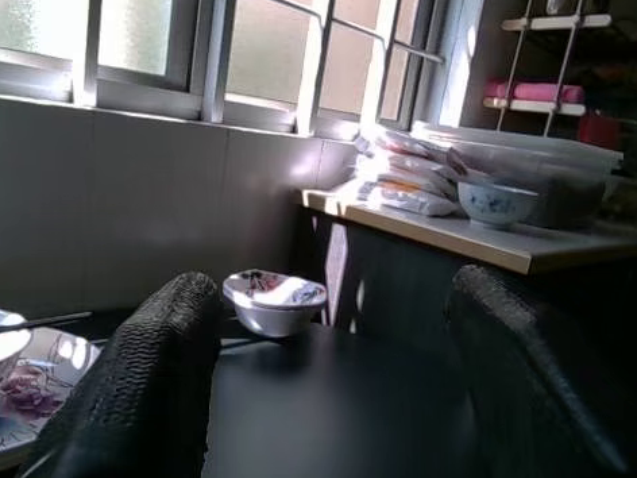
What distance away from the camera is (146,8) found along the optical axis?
2.537 feet

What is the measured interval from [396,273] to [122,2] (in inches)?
21.04

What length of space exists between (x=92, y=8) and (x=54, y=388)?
1.509ft

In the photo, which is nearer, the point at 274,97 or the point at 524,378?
the point at 524,378

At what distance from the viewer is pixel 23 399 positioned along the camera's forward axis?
1.432 feet

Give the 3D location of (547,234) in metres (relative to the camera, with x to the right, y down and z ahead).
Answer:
(0.350, -0.007, 0.857)

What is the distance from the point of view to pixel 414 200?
0.838m

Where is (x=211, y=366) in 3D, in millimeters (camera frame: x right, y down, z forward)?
(-18, 21, 89)

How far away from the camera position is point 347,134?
3.605 ft

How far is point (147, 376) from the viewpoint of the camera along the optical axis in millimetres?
64

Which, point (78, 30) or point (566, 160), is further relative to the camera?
point (566, 160)

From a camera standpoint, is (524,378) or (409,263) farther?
(409,263)

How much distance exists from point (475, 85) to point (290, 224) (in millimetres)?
613

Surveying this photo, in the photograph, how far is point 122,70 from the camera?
0.773 meters

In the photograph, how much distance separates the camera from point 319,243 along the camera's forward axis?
2.853 ft

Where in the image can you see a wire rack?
[547,30]

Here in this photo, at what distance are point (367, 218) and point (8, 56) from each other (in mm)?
507

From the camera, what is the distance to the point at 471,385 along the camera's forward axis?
92mm
